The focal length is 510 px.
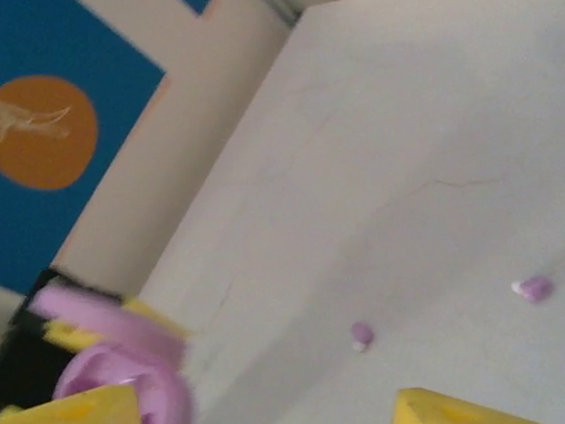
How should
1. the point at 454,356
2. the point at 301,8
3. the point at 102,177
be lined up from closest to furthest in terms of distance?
the point at 454,356 → the point at 102,177 → the point at 301,8

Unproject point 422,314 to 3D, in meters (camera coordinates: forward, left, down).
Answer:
(0.463, -0.126, 0.093)

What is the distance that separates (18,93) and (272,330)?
47.6cm

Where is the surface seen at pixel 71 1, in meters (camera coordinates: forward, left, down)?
(0.711, 0.299, -0.297)

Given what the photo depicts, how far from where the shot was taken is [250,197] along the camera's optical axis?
2.388ft

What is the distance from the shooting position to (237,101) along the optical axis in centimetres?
91.1

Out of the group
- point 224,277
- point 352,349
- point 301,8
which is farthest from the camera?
point 301,8

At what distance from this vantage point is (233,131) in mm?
911

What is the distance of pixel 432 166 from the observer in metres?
0.54

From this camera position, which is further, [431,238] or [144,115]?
[144,115]

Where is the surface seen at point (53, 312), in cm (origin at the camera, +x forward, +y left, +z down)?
(15.9, 7.4, 3.2)

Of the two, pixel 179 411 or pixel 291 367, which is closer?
pixel 179 411

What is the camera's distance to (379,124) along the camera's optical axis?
627mm

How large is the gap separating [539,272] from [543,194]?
73 millimetres

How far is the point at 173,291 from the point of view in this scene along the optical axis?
736 mm

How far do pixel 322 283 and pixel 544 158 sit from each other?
24.7cm

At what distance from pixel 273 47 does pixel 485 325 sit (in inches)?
26.67

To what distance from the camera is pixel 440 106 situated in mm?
576

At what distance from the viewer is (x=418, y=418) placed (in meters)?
0.08

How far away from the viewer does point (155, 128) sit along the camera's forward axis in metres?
0.82

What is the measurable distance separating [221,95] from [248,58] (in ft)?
0.28

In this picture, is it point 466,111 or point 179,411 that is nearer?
point 179,411

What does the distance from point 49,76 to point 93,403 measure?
732 mm
